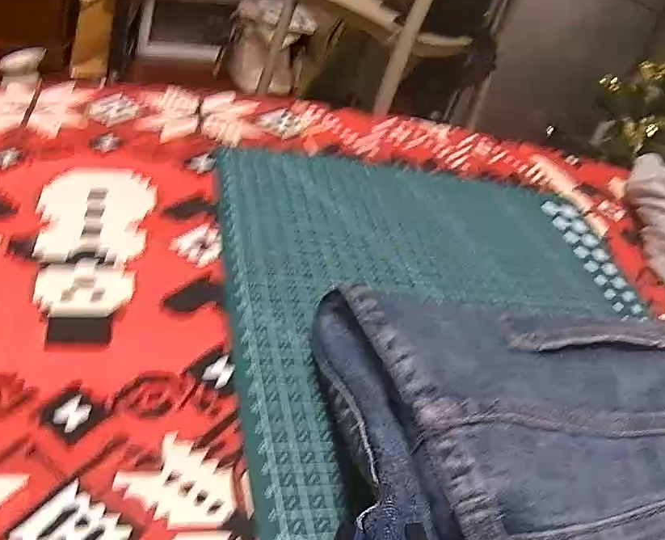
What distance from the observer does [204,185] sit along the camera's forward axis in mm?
367

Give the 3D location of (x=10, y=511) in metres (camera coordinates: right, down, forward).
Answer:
(-0.119, 0.080, 0.182)

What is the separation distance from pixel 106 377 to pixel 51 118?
0.801ft

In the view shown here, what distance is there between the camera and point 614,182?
570 millimetres

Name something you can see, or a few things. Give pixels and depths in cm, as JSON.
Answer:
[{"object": "folded jeans", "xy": [561, 433], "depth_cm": 23.3}, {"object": "green cutting mat", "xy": [385, 223], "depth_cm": 38.0}]

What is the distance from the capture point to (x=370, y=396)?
24.0 centimetres

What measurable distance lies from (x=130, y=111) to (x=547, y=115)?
62.46 inches

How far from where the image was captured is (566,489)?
0.212 m

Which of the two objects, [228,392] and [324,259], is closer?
[228,392]

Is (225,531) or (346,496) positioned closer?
(225,531)

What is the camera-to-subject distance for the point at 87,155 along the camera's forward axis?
0.365 m

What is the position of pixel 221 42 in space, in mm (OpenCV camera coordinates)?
(-348, -721, 1770)

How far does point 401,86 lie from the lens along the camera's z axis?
1154mm

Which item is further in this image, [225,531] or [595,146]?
[595,146]

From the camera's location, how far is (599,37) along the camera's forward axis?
5.180 ft

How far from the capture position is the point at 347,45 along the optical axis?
1.473 metres

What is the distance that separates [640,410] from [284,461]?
0.559 ft

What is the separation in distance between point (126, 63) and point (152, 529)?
1595mm
